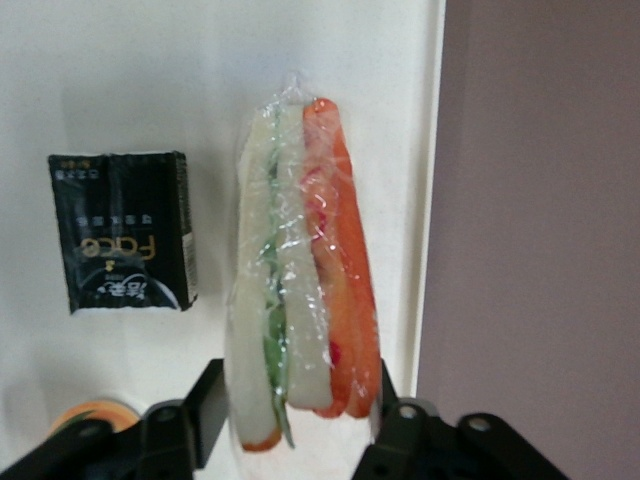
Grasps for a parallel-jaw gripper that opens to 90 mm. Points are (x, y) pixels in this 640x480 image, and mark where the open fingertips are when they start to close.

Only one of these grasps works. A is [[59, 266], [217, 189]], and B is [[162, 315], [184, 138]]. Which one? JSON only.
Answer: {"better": "B", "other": "blocked"}

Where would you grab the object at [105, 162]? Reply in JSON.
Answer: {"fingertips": [[138, 315], [142, 137]]}

